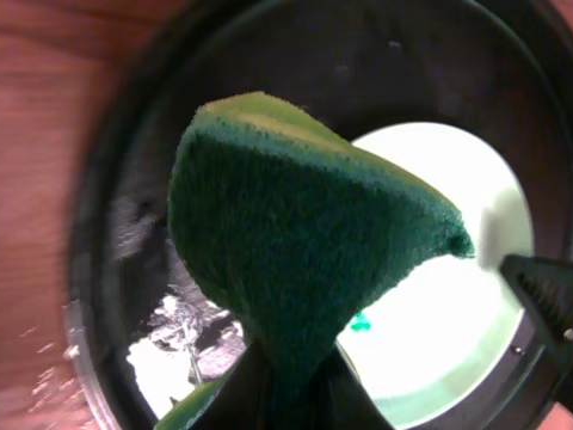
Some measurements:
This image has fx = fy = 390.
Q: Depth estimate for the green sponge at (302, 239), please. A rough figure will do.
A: 8 cm.
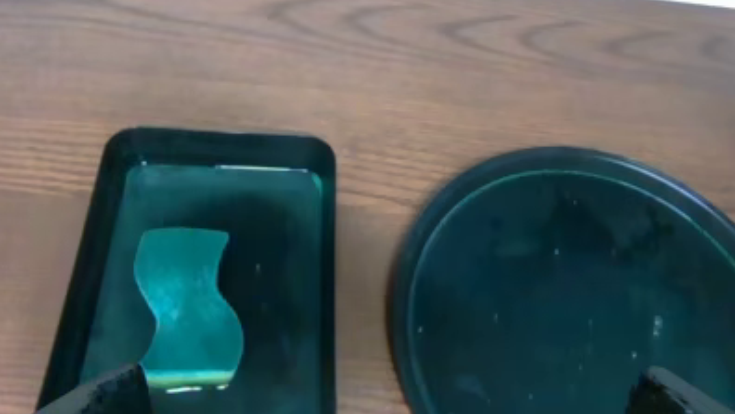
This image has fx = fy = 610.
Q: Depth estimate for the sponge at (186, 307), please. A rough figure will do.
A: 45 cm.
